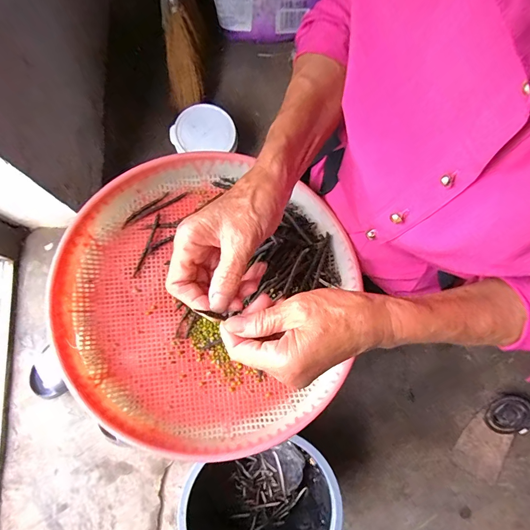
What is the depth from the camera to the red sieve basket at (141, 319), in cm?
41.3
